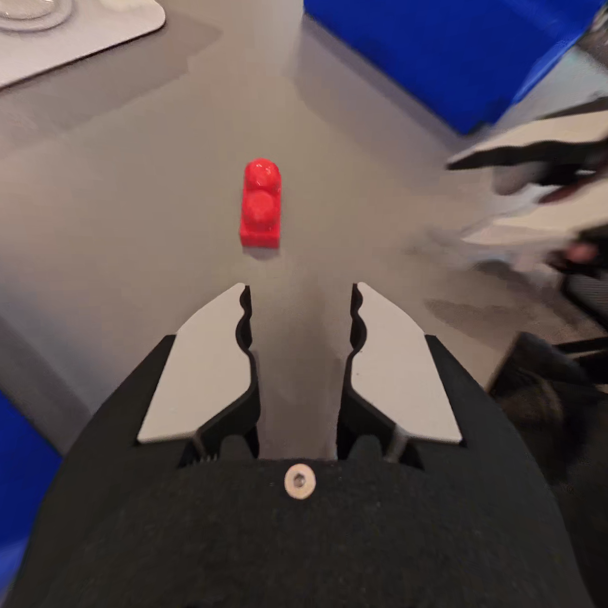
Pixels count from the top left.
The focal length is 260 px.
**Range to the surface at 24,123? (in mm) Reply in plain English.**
The depth of the surface at 24,123 is 220 mm.

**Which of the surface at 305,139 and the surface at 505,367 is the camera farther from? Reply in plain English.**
Between the surface at 305,139 and the surface at 505,367, the more distant from the lens is the surface at 505,367.

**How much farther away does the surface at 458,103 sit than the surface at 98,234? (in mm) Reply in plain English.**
How much farther the surface at 458,103 is than the surface at 98,234 from the camera: 79 mm.

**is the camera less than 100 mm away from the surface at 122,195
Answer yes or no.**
No.

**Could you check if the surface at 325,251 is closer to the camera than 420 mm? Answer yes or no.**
Yes.

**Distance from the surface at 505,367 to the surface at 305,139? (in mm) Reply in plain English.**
The distance from the surface at 305,139 to the surface at 505,367 is 362 mm.

